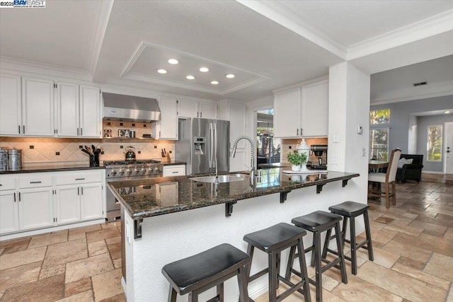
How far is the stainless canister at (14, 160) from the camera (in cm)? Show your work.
Edges: (14, 149), (15, 170)
Actual size ≈ 31.7 cm
Apparent size = √((15 - 14)² + (170 - 149)²) = 21 px
Focal length ≈ 220 px
Distance from the camera = focal length × actual size / apparent size = 220 × 31.7 / 21 = 332.1 cm
